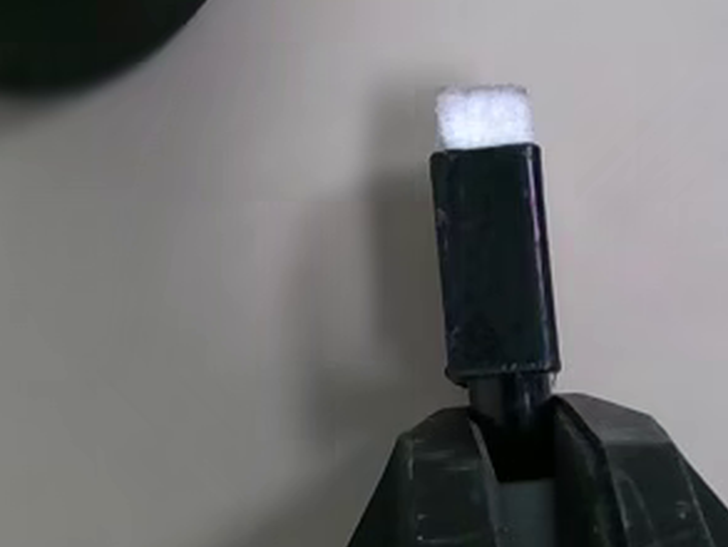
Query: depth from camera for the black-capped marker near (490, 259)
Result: 3.8in
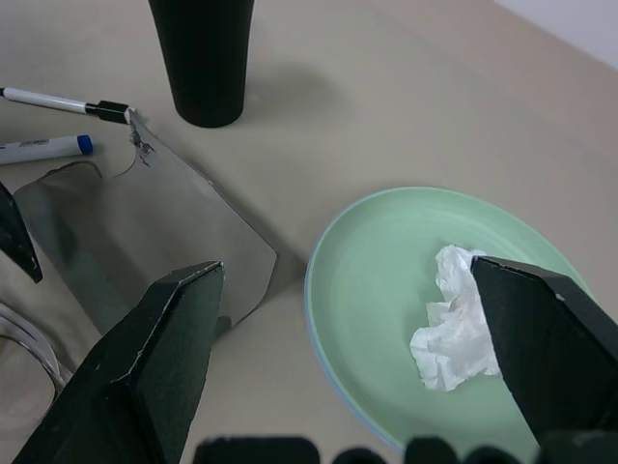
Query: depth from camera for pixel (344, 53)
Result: 16.1in
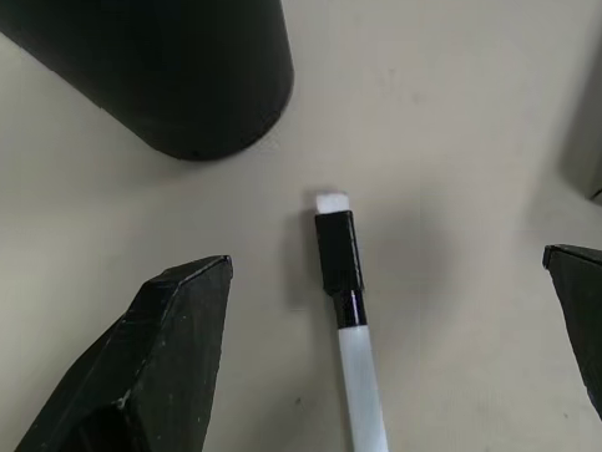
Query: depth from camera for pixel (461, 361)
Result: 5.7in
